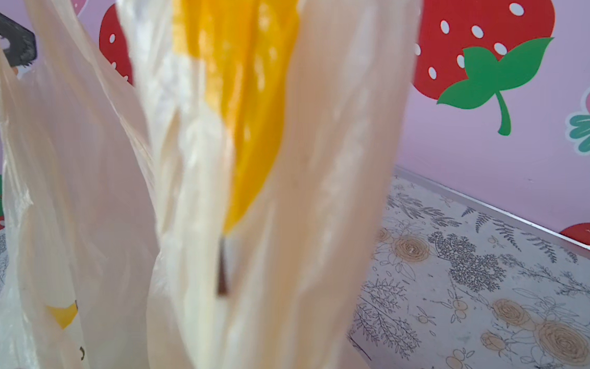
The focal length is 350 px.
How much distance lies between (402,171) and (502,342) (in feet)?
0.843

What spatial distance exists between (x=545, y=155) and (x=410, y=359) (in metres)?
0.275

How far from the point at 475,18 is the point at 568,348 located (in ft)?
1.072

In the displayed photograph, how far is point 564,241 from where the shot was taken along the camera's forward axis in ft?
1.516

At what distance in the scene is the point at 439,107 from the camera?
513mm

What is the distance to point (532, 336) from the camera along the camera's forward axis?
370mm

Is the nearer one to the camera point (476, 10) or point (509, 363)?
point (509, 363)

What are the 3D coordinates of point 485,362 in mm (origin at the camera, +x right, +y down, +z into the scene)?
(165, 147, 353)

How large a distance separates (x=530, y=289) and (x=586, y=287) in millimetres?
51

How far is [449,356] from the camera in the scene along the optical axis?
357mm

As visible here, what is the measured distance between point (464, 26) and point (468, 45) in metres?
0.021

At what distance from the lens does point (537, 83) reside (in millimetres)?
424

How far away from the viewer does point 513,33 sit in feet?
1.365

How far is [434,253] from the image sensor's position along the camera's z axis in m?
0.447

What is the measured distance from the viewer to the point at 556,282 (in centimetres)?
41.2

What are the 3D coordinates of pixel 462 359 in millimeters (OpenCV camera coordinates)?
(148, 147, 356)

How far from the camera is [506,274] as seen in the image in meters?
0.422

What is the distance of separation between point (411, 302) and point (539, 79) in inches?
10.52

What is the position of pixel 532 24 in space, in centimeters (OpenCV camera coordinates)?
(24.6, -15.9, 40.1)
